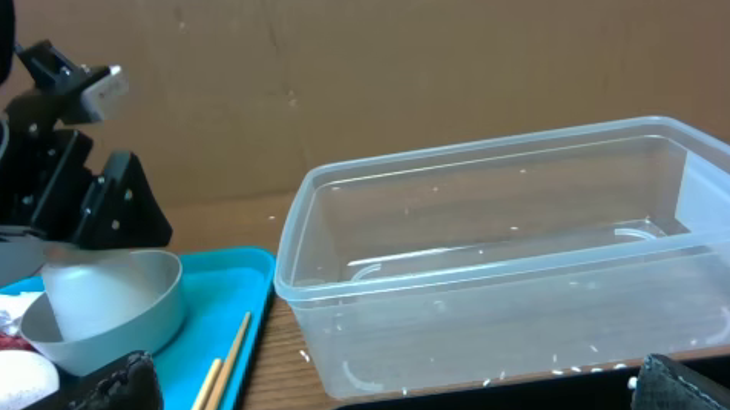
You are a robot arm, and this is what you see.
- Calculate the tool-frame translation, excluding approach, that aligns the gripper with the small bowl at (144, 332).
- left 18.9cm and down 17.6cm
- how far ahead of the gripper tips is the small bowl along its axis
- 22.4cm
